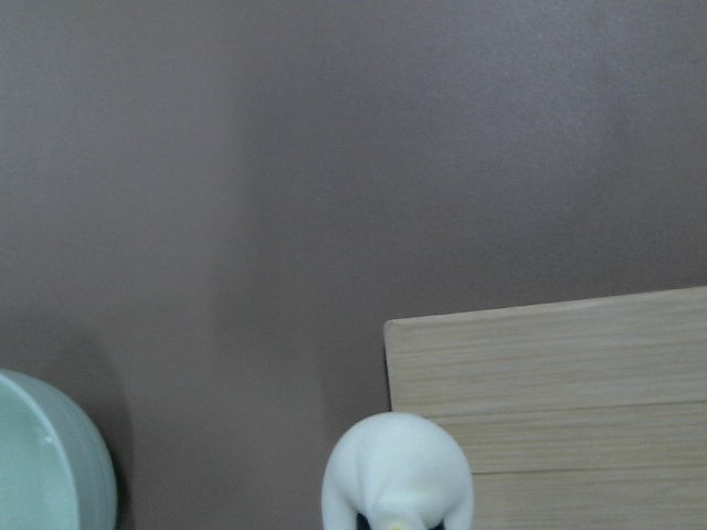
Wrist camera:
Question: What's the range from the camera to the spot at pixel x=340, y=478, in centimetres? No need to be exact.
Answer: 15 cm.

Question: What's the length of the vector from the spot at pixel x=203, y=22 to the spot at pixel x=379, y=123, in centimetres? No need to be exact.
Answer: 12 cm.

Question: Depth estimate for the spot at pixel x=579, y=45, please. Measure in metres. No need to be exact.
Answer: 0.23 m.

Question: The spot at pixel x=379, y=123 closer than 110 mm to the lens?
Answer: No.

